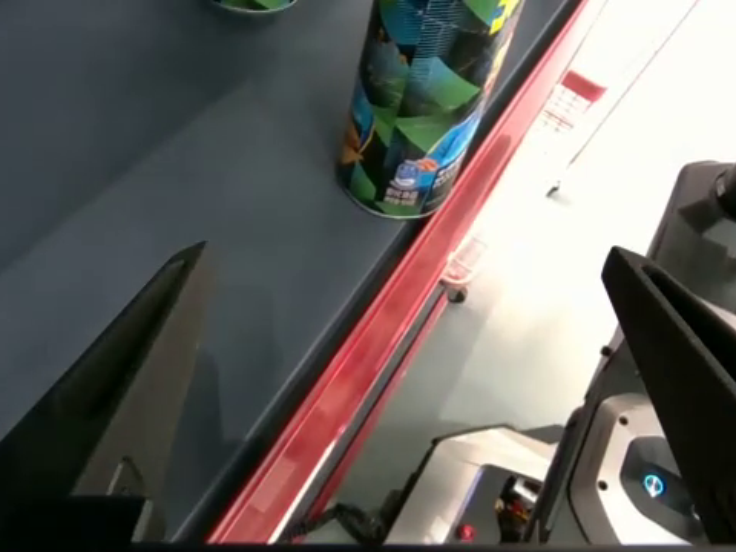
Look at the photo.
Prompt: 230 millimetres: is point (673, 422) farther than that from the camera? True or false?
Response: false

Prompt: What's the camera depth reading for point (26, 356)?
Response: 212 millimetres

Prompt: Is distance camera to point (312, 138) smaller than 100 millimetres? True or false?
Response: false

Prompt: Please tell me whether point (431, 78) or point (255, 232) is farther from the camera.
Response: point (255, 232)

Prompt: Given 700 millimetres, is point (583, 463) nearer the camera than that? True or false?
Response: true

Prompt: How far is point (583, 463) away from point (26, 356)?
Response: 382 millimetres

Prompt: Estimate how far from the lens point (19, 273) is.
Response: 229 millimetres

